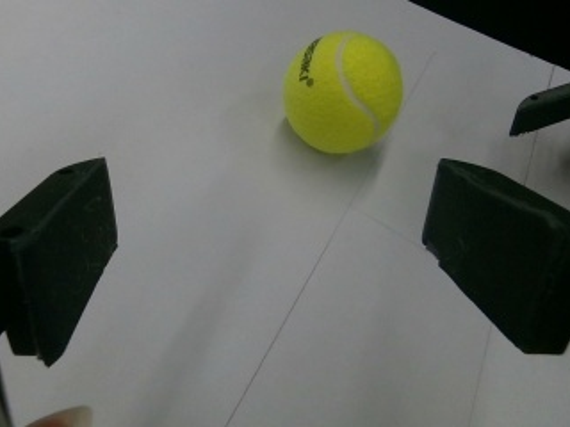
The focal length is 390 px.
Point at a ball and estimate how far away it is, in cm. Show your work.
Location: (344, 91)
Opposite edges: (342, 31), (342, 153)
Apparent size = 153 - 31 = 122 px
True size ≈ 6.4 cm
Distance from the camera = focal length × true size / apparent size = 390 × 6.4 / 122 = 20.5 cm
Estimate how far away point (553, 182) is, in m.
0.26
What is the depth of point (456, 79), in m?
0.31
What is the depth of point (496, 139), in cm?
27.7
